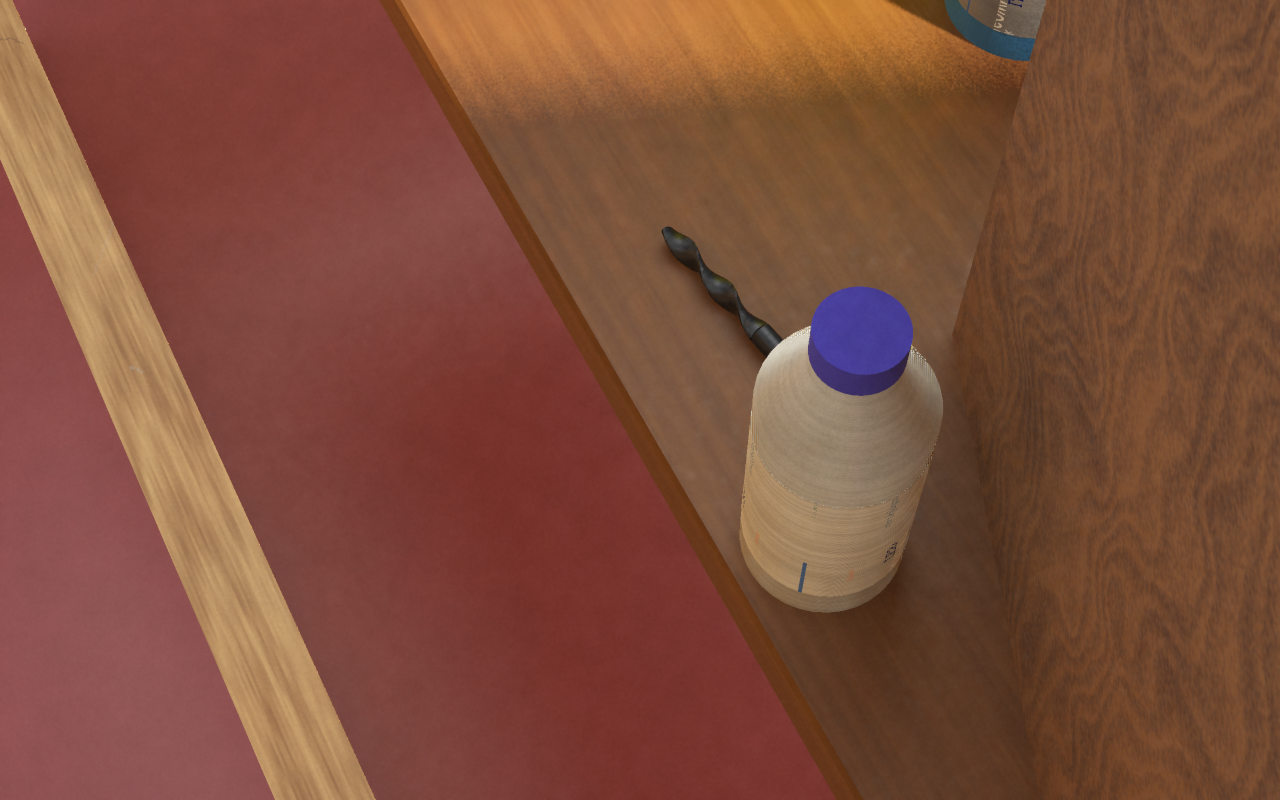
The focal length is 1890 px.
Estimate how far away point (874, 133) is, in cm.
77.0
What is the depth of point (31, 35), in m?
1.947
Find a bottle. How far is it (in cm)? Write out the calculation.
Location: (838, 453)
Edge pixels: (748, 439), (931, 459)
Span in the image = √((931 − 748)² + (459 − 439)²) = 184 px
Real span ≈ 5.8 cm
Distance from the camera = focal length × real span ÷ span in the image = 1890 × 5.8 ÷ 184 = 59.6 cm
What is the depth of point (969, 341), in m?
0.695
